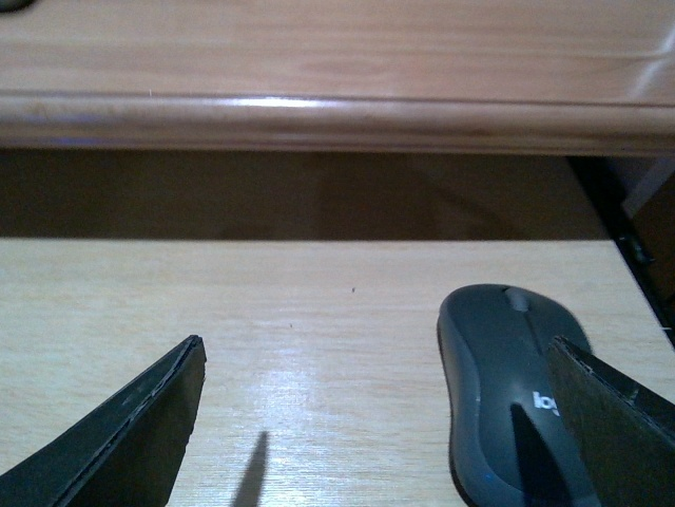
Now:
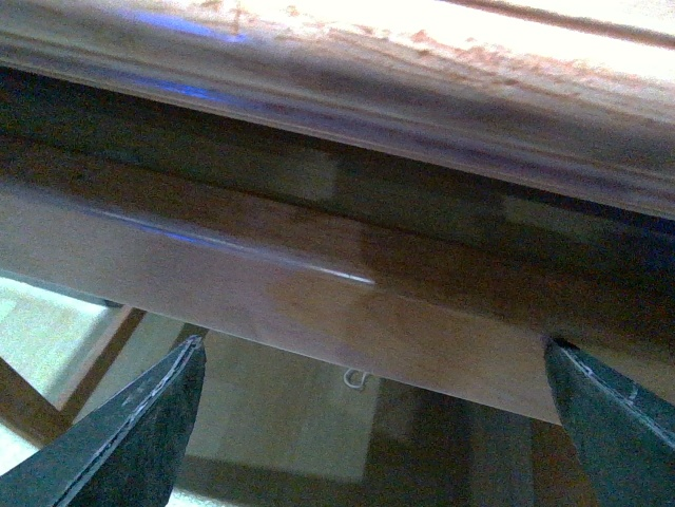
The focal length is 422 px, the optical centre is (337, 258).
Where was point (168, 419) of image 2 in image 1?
on the gripper
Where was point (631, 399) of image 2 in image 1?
on the gripper
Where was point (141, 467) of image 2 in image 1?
on the gripper
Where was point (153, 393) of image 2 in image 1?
on the gripper
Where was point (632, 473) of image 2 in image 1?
on the gripper
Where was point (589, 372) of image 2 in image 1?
on the gripper
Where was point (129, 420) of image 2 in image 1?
on the gripper
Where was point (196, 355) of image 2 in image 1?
on the gripper
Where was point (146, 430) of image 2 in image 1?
on the gripper
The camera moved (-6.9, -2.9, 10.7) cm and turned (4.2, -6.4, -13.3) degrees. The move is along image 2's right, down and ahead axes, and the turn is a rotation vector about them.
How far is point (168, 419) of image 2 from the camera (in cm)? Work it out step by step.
Match in image 1: it moves with the camera, so can't triangulate
Depth ≈ 8.2 cm
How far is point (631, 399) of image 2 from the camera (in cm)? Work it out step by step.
Match in image 1: it moves with the camera, so can't triangulate
Depth ≈ 7.6 cm
